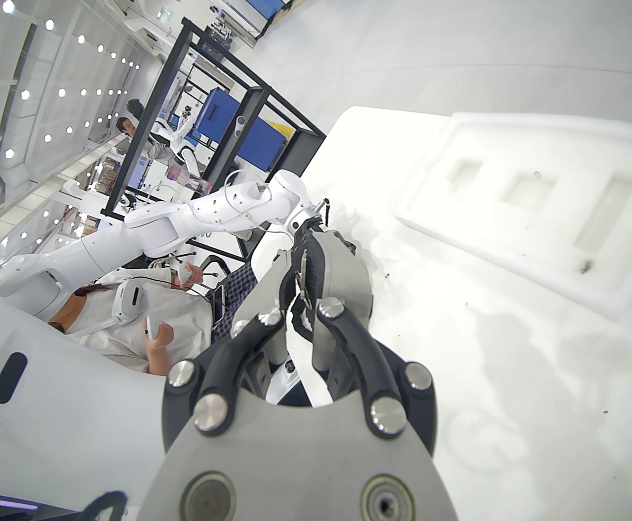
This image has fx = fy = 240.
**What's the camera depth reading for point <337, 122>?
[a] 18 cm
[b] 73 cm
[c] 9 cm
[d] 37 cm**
[b] 73 cm

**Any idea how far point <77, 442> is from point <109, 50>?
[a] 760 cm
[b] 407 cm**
[a] 760 cm

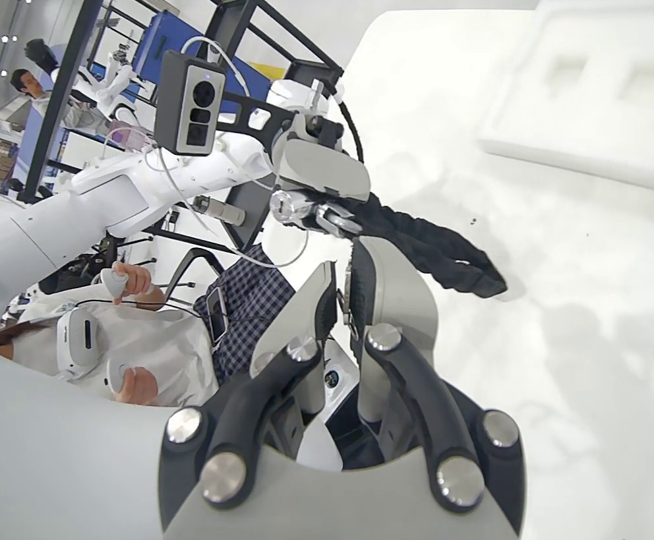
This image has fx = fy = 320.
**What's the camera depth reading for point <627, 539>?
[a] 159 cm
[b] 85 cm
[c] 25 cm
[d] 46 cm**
[c] 25 cm

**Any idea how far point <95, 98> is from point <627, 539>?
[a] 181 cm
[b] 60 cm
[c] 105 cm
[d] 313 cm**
[d] 313 cm

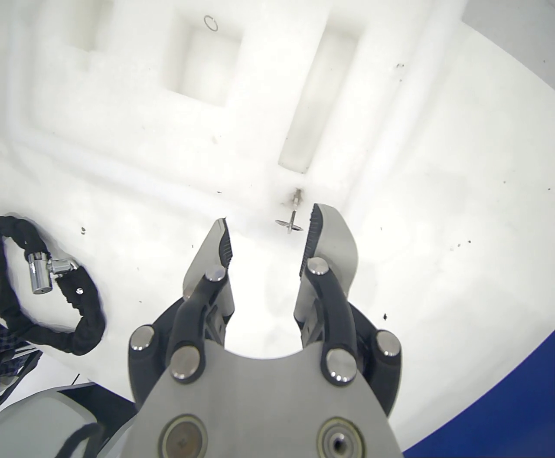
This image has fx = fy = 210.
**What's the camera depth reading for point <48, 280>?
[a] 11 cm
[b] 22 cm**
[b] 22 cm

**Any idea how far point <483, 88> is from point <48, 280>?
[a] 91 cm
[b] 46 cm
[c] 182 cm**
[b] 46 cm

